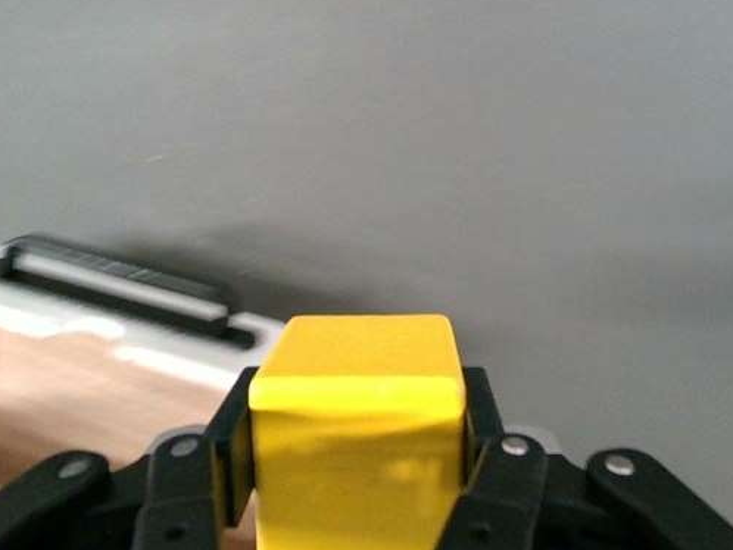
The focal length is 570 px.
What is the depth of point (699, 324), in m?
0.481
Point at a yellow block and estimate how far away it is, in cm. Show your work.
Location: (358, 396)
Endpoints: (253, 434), (462, 434)
Span in the image = 462 - 253 = 209 px
Physical span ~ 4.7 cm
Distance from the camera = focal length * physical span / span in the image = 570 * 4.7 / 209 = 12.8 cm
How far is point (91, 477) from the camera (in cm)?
10.9
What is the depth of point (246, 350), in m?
0.361
